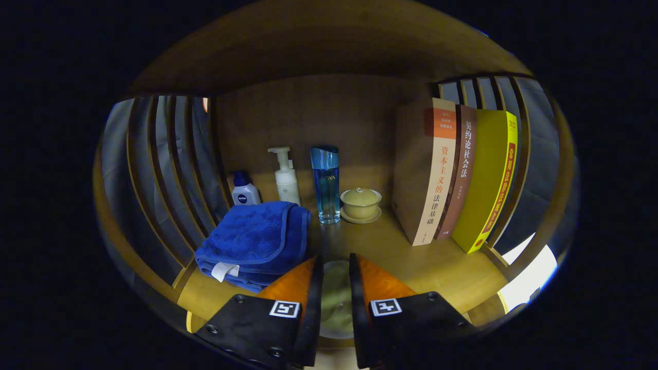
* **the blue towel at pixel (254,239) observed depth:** 20.9 cm
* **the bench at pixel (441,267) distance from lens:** 21.1 cm
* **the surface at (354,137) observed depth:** 36.3 cm
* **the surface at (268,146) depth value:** 35.6 cm
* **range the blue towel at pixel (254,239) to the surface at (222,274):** 7.9 cm
